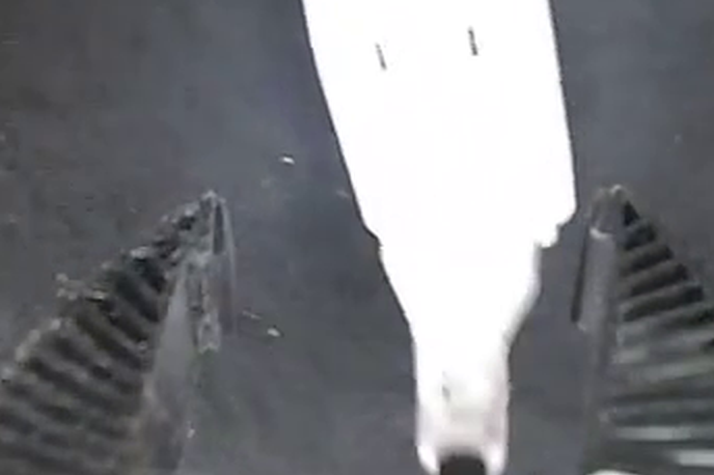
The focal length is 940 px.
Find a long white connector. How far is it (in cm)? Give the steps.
Location: (432, 61)
Edges: (347, 168), (565, 127)
Apparent size = √((565 - 347)² + (168 - 127)²) = 222 px
Actual size ≈ 3.1 cm
Distance from the camera = focal length · actual size / apparent size = 940 · 3.1 / 222 = 13.1 cm
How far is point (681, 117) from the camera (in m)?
0.143
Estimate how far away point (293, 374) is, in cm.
17.8
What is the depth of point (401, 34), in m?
0.120
